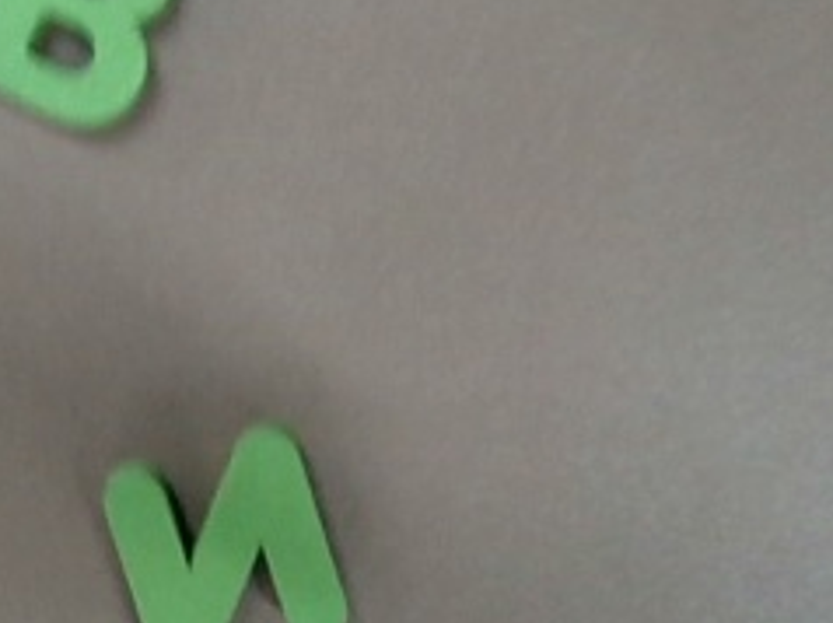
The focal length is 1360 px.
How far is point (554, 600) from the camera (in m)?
0.206
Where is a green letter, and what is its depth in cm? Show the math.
Location: (229, 561)
Opposite edges: (127, 583), (322, 525)
Apparent span = sqrt((322 - 127)^2 + (583 - 525)^2) = 203 px
Actual span: about 3.0 cm
Depth = focal length * actual span / apparent span = 1360 * 3.0 / 203 = 20.1 cm
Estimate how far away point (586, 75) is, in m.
0.200
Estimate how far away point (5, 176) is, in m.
0.201
